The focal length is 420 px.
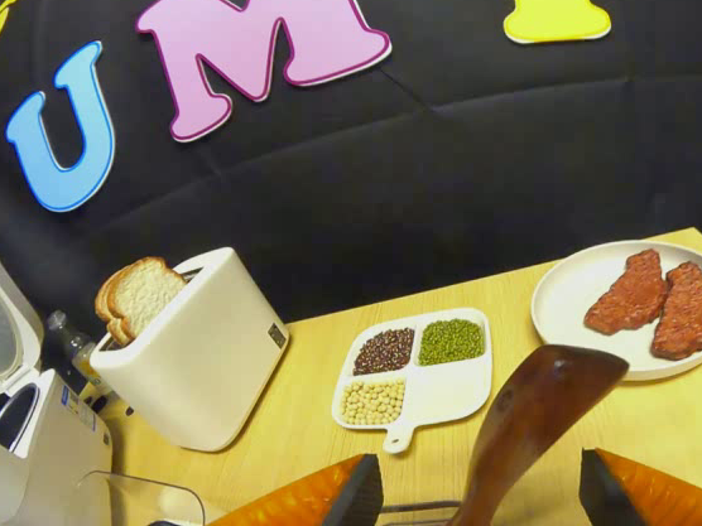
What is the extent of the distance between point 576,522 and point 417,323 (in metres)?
0.292

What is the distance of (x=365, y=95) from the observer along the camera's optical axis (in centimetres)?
51.1

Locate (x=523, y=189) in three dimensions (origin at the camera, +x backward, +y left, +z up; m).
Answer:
(-0.539, -0.242, 0.123)

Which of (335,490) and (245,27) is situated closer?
(335,490)

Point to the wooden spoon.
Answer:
[514,450]

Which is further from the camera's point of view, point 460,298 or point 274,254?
point 274,254

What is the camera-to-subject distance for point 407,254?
613mm

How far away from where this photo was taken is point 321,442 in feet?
1.146

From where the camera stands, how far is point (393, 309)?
0.503m

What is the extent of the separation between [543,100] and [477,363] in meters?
0.410

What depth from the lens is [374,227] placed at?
1.968 feet

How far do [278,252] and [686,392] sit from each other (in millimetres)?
575

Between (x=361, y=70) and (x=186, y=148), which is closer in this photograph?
(x=361, y=70)

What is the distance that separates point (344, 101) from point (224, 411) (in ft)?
1.490

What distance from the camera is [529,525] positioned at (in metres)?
0.191

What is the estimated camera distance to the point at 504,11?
1.390 ft

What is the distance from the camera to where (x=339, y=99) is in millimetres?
519

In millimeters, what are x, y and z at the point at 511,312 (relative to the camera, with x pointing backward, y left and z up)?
(-402, -168, -59)
